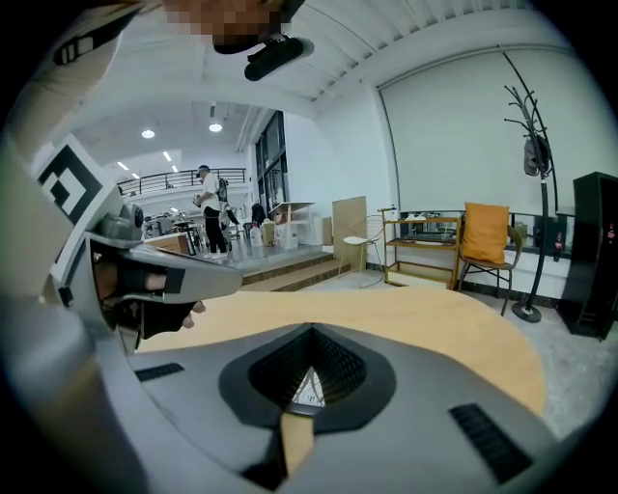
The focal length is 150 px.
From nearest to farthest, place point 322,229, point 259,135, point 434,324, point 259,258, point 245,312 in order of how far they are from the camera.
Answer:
point 434,324 < point 245,312 < point 259,258 < point 322,229 < point 259,135

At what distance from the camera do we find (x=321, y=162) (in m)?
2.315

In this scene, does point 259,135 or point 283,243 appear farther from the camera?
point 259,135

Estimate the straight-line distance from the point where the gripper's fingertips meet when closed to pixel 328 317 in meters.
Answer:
0.276

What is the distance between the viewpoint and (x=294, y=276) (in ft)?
5.535

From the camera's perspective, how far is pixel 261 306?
1.381 feet

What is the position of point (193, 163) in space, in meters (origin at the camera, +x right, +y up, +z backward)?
(-5.498, 4.053, -4.998)

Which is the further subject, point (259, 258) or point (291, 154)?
point (291, 154)

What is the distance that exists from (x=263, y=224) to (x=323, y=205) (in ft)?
4.794

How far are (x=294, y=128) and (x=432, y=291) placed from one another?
12.484 ft

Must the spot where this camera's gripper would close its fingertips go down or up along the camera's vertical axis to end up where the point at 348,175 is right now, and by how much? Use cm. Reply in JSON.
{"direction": "up", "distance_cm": 115.6}

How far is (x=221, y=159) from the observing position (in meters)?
5.717

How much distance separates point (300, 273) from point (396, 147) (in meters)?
1.997

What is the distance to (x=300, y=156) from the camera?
2.756 metres

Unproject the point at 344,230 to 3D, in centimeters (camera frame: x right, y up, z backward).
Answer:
(48.1, 31.5, -215.6)

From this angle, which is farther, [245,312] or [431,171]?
[431,171]

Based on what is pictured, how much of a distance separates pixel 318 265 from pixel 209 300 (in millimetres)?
1624

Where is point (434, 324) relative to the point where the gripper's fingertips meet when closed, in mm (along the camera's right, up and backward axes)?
(290, -119, -151)

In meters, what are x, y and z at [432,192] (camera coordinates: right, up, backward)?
(1.302, 0.638, -1.255)

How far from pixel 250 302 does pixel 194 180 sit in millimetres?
7750

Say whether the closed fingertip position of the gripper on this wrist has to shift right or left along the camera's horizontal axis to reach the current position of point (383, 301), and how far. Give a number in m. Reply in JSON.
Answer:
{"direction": "right", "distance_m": 0.217}

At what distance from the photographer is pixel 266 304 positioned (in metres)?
0.434

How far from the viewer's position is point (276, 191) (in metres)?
4.645

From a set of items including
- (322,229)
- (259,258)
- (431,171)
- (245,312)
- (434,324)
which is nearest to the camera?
(434,324)

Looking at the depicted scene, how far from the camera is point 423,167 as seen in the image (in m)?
1.254

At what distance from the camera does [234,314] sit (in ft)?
1.247

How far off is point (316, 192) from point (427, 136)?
1911 mm
